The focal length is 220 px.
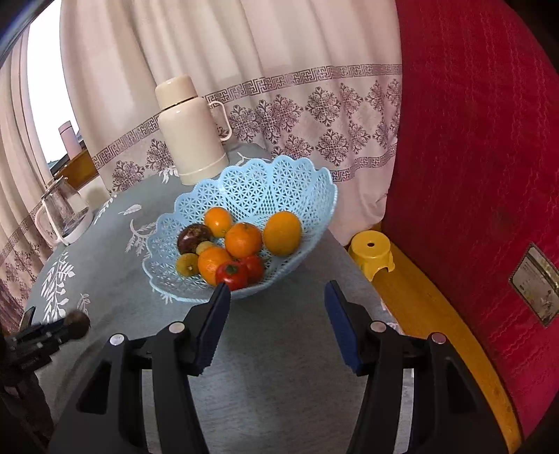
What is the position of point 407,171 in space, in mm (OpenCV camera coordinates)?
(603, -273, 840)

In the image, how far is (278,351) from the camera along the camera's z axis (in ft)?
0.460

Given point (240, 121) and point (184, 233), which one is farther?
point (240, 121)

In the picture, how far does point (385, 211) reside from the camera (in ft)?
3.467

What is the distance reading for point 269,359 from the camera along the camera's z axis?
13.6cm

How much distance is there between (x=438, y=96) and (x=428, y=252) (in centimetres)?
68.9

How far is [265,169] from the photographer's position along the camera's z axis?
28.6 centimetres

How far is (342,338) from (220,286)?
0.067m

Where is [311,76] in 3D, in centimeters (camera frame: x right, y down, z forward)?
(11.3, -51.9, 58.3)

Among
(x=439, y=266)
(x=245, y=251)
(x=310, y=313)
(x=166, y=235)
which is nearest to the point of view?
(x=310, y=313)

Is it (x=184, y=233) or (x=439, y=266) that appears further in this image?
(x=439, y=266)

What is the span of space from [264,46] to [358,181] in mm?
667

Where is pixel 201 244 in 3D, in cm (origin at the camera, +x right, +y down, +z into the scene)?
(-8.3, 1.6, 22.4)

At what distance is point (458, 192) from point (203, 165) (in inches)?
33.67

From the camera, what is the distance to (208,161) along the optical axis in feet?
1.421

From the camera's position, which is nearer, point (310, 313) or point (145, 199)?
point (310, 313)

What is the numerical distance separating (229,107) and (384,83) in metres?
0.648

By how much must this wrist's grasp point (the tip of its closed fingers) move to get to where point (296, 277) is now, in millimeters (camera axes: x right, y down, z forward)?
(17, 6, 64)

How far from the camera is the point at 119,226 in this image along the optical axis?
39.1 centimetres

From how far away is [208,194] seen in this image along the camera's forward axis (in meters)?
0.292

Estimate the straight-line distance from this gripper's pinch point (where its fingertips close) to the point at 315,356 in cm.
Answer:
5.8

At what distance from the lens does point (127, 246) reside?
12.53 inches

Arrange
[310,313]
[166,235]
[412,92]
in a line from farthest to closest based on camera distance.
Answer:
[412,92]
[166,235]
[310,313]

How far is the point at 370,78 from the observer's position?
24.30 inches

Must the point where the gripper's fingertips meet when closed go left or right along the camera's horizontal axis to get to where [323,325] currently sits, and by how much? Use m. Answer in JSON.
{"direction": "right", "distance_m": 0.034}

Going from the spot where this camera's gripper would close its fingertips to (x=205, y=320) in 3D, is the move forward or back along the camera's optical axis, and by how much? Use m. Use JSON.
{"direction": "back", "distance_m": 0.048}

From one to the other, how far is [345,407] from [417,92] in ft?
3.377
